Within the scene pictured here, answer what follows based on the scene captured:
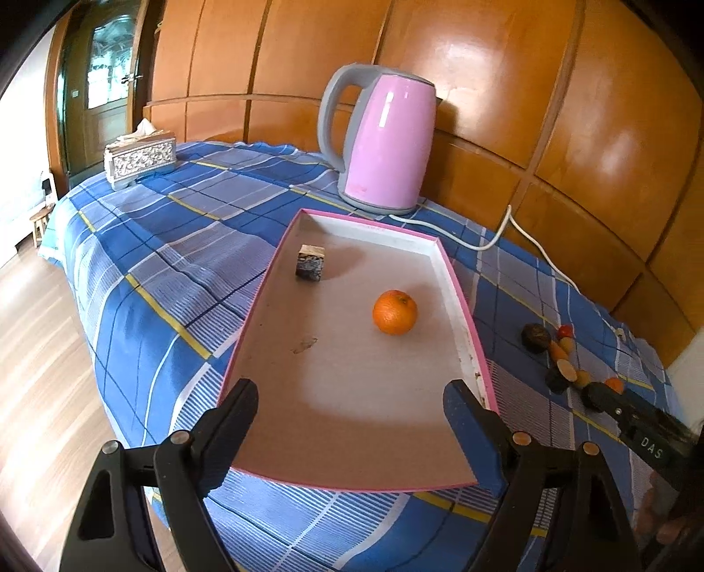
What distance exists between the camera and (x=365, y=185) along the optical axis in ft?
1.29

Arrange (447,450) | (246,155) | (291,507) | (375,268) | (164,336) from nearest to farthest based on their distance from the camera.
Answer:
(291,507) → (447,450) → (164,336) → (375,268) → (246,155)

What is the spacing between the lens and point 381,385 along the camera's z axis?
0.20 meters

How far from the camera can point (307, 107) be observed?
55.0 centimetres

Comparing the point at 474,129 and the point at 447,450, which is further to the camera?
the point at 474,129

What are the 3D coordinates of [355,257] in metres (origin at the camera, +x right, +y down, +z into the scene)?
(0.007, -0.057, 0.313)

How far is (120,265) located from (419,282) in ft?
1.18

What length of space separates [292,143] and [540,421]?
785 millimetres

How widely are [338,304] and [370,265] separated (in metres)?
0.08

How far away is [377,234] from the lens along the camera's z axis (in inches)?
13.36

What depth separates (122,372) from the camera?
193 millimetres

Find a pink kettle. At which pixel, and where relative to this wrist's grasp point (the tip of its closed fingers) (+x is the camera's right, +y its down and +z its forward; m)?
[383, 141], offset (0.050, -0.279, 0.215)

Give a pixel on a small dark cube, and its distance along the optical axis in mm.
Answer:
(310, 262), 248 mm

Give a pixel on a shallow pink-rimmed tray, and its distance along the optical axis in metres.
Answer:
[462,309], 0.247 metres

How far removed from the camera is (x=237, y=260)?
10.77 inches

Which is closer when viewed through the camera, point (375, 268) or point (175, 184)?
point (375, 268)

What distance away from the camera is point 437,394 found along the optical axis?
20.1 cm

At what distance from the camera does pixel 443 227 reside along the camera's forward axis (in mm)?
441

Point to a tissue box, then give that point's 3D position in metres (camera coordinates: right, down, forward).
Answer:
[141,157], at (-0.437, -0.312, 0.377)

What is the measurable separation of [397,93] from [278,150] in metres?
0.43

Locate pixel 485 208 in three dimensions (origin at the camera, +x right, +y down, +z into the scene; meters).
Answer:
(0.293, -0.209, 0.498)
